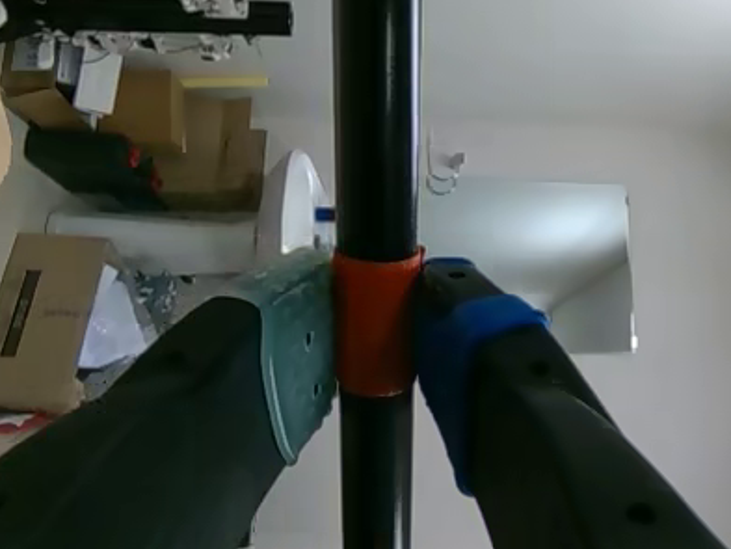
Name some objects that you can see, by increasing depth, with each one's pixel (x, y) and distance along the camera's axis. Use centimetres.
brown cardboard box: [147, 110], 202.4 cm
white cylinder: [146, 242], 211.8 cm
brown cardboard box: [222, 164], 224.4 cm

